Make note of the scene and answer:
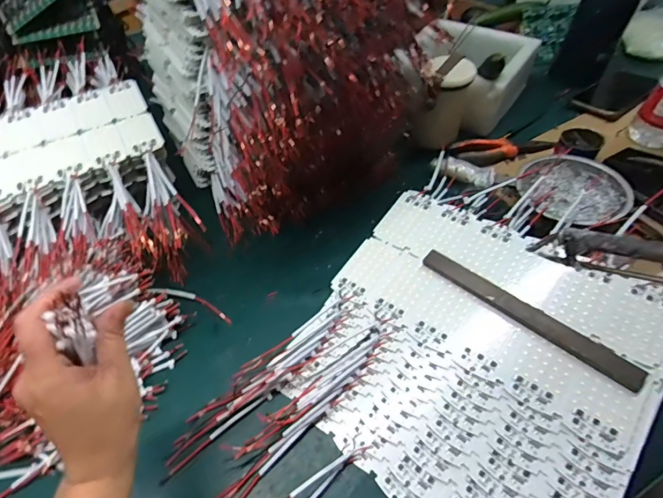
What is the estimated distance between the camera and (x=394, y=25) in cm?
48.9

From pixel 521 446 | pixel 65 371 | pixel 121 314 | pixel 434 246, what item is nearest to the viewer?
pixel 65 371

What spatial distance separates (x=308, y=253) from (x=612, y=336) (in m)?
0.341

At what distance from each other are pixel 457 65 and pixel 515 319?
1.206 ft

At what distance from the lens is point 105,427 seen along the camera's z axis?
0.822 feet

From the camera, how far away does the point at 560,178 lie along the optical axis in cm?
63.2

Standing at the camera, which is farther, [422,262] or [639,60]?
[639,60]

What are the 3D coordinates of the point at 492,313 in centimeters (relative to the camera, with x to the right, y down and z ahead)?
(16.5, 6.7, 46.4)

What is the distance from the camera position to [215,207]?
60.8 centimetres

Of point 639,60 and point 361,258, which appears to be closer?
point 361,258

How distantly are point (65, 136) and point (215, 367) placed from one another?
386 mm

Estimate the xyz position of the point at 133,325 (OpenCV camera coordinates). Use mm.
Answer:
(-229, 88, 450)

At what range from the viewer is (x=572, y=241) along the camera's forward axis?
0.315 meters

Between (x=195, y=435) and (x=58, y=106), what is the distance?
20.05 inches

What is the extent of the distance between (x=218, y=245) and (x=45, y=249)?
213 millimetres

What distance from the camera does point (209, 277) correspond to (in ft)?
1.786

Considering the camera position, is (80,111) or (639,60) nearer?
(80,111)

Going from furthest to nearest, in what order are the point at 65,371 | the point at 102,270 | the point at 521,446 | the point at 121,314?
the point at 102,270
the point at 521,446
the point at 121,314
the point at 65,371

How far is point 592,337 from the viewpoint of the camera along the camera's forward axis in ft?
1.447

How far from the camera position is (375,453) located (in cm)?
40.8

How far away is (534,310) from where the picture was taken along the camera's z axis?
0.454 meters

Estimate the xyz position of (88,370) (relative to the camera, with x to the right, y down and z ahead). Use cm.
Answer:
(-16.0, 8.0, 25.3)

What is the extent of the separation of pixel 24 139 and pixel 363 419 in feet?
1.874
